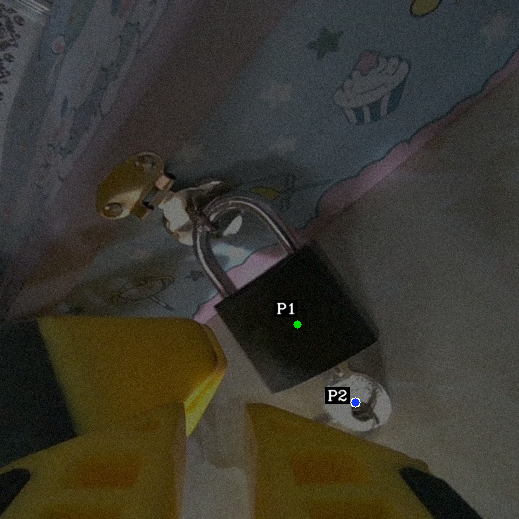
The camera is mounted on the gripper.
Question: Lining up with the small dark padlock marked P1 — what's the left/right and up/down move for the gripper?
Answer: 1.9 cm to the right, then 1.7 cm up.

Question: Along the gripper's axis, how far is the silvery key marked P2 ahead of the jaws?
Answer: About 1.6 cm.

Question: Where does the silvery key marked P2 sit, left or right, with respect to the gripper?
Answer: Right.

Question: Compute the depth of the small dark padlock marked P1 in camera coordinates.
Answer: About 9.8 cm.

